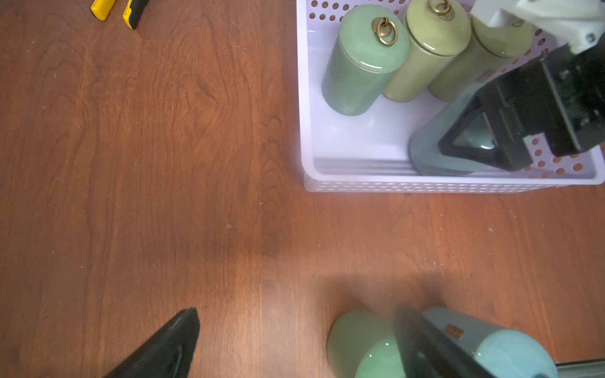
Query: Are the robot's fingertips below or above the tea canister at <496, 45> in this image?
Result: below
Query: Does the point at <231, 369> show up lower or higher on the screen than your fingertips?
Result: lower
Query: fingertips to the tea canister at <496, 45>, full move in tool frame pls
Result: 0.232 m right; 0.121 m up; 0.232 m forward
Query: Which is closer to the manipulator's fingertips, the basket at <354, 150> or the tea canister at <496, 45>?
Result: basket
